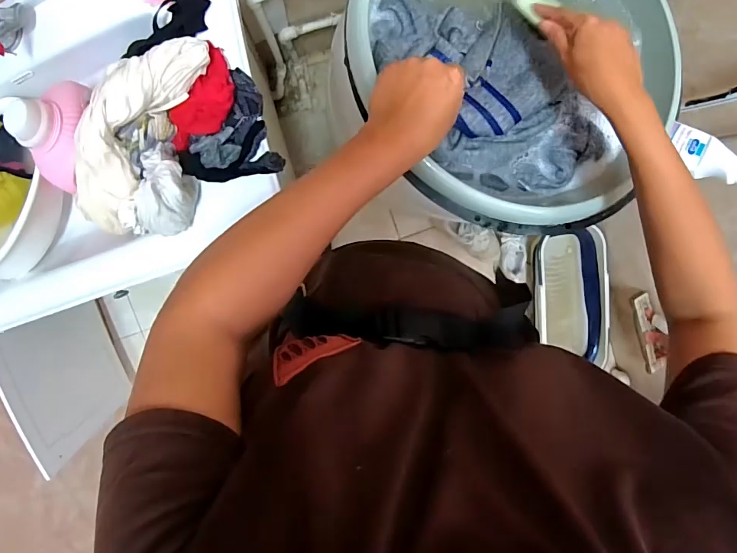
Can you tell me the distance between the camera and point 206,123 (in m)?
0.557

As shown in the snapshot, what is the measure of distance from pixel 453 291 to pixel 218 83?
376mm

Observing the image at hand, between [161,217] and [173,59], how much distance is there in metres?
0.192

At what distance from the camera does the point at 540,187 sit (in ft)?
1.698

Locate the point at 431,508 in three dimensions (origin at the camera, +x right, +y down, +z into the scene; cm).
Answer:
(2.8, 12.6, 22.8)

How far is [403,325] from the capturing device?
1.218 ft

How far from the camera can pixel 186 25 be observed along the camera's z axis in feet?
1.747

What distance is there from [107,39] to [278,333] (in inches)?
21.17

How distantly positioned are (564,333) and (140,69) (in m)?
1.498

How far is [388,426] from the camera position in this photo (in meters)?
0.281

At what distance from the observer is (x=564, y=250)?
4.812 ft

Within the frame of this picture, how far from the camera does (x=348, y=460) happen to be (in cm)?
25.6

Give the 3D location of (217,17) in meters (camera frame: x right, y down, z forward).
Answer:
(-0.227, -0.343, 0.559)

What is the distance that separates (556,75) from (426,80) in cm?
18.9

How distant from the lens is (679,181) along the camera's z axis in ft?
1.075

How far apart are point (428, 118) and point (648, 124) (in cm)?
19.8

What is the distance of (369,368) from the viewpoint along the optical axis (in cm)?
31.6

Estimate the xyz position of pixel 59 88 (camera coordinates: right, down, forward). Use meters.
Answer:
(-0.489, -0.249, 0.561)
